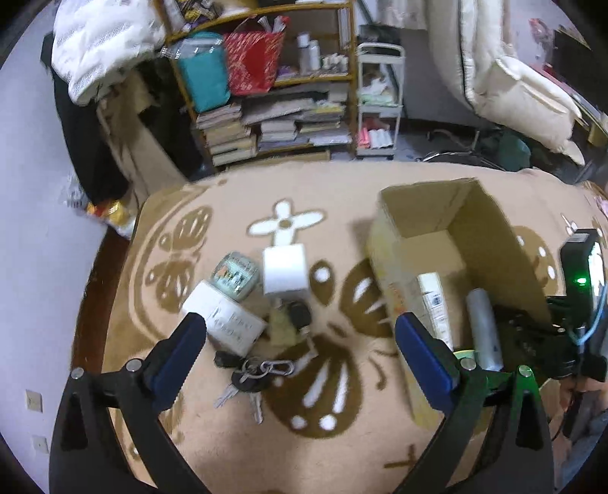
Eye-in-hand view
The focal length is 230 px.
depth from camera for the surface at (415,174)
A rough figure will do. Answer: 40 cm.
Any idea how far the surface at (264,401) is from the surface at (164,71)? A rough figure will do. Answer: 118 cm.
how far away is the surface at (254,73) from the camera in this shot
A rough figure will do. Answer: 65 cm.
